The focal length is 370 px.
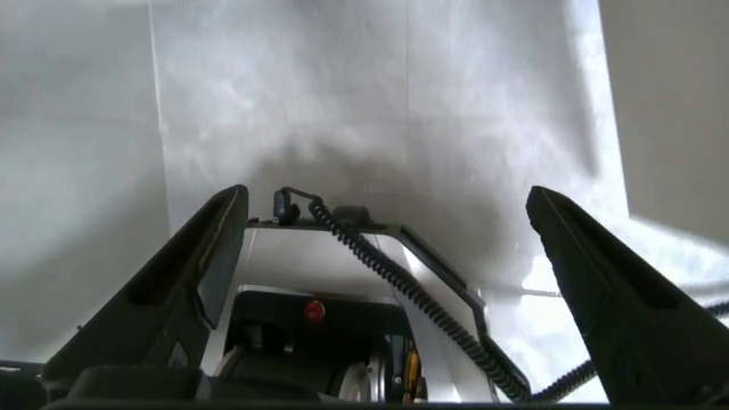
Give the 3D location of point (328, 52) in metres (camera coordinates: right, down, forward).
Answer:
(-0.069, -0.293, 0.720)

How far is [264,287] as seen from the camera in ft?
1.651

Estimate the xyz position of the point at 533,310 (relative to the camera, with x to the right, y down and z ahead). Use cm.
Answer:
(31.5, 19.8, 69.1)

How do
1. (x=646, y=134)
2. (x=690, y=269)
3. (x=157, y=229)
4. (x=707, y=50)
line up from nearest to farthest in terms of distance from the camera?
1. (x=707, y=50)
2. (x=646, y=134)
3. (x=690, y=269)
4. (x=157, y=229)

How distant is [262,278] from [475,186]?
406 mm

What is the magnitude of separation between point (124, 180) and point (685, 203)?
899 millimetres

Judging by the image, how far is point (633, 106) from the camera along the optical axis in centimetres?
41.7

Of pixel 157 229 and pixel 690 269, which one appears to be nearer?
pixel 690 269

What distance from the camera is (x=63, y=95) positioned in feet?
2.083

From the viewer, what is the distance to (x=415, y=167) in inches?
27.66

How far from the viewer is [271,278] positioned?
1.637 ft

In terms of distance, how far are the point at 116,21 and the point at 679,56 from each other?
886mm

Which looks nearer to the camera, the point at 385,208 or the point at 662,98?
the point at 662,98

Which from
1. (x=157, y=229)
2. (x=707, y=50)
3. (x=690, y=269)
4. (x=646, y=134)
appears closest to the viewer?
(x=707, y=50)

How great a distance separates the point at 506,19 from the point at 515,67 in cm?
8.1

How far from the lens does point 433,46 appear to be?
66.7cm

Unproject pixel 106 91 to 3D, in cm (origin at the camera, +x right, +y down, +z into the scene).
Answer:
(-49.7, -21.7, 71.2)

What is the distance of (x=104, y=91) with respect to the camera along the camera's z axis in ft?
2.319

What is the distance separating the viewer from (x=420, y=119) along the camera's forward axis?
0.690 meters

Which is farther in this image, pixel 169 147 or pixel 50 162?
pixel 169 147

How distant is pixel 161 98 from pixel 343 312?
675 millimetres

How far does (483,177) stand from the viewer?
0.674 m

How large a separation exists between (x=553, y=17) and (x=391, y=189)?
39.7 cm
